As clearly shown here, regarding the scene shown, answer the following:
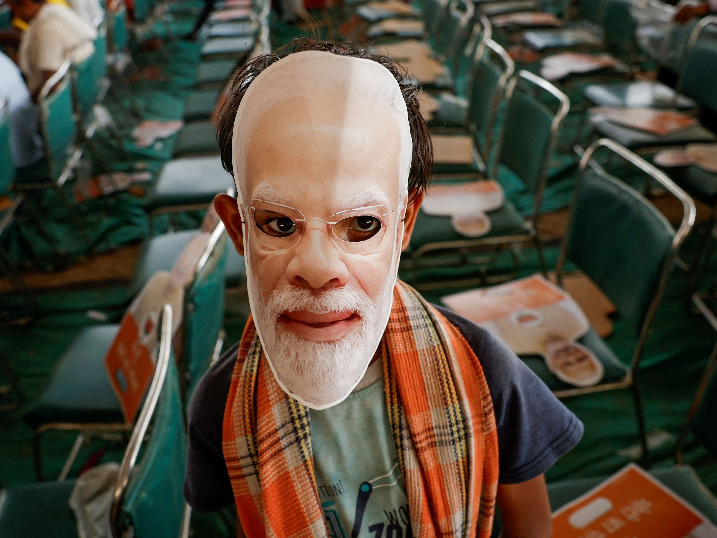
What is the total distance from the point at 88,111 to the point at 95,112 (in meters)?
0.37

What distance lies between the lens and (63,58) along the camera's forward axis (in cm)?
298

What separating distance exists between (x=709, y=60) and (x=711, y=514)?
2.26m

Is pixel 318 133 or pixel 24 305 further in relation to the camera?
pixel 24 305

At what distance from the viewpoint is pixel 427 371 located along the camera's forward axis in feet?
2.41

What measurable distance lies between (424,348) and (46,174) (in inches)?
93.3

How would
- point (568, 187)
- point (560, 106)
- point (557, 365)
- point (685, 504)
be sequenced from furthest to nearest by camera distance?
point (568, 187) > point (560, 106) > point (557, 365) > point (685, 504)

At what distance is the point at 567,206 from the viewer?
3132 millimetres

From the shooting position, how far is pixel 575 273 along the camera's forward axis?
2549 millimetres

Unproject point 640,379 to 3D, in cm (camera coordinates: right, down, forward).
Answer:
(93, 37, 211)

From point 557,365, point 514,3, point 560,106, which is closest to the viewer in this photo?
point 557,365

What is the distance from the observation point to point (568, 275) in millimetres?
2523

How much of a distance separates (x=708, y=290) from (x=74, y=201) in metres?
3.03

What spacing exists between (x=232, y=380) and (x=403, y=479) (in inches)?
9.6

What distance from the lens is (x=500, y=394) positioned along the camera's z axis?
758 millimetres

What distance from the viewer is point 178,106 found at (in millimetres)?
4570

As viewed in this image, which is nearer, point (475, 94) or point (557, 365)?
point (557, 365)

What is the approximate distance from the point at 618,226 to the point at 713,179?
0.96 m

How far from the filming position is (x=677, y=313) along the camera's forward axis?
2.40 meters

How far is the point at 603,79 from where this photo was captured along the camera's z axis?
3.39m

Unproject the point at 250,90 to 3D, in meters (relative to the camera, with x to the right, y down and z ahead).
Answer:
(-0.11, -0.18, 0.61)

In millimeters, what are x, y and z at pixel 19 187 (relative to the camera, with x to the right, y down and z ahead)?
(-1453, -351, 2511)

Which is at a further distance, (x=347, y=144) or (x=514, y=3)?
(x=514, y=3)
